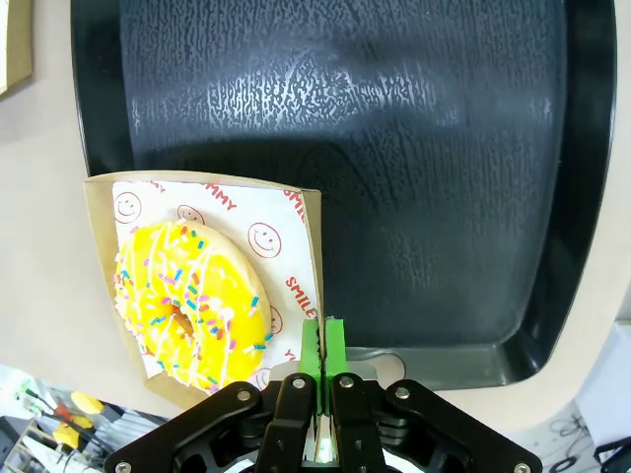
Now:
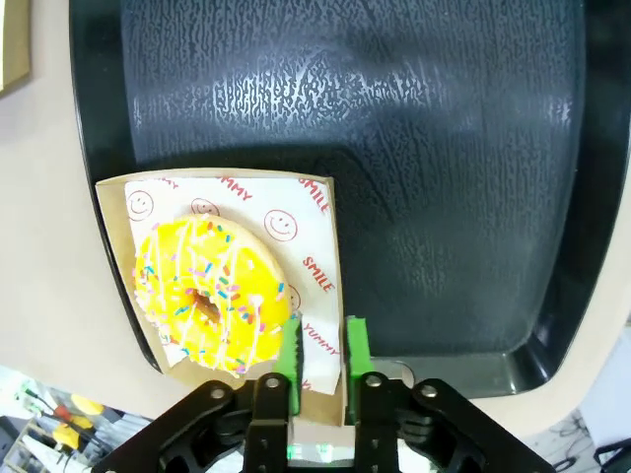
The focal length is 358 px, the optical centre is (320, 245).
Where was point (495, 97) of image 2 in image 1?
[477, 91]
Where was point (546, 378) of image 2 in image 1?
[536, 369]
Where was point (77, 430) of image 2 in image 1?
[77, 429]
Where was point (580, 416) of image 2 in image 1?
[579, 415]
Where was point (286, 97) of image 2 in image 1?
[276, 95]
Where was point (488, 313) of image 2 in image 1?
[477, 304]
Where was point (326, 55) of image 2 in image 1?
[314, 55]
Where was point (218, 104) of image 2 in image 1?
[212, 103]
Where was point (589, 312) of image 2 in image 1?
[579, 304]
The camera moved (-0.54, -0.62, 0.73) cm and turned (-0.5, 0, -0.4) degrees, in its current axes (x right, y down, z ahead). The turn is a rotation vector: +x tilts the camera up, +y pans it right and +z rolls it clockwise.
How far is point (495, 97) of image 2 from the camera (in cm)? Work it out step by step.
Same point in image 1: (477, 91)
Lens distortion: too large to triangulate
Estimated depth ≈ 15.0 cm
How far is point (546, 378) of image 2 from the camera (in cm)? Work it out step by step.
Same point in image 1: (536, 369)
Lens distortion: too large to triangulate
Estimated depth ≈ 19.7 cm
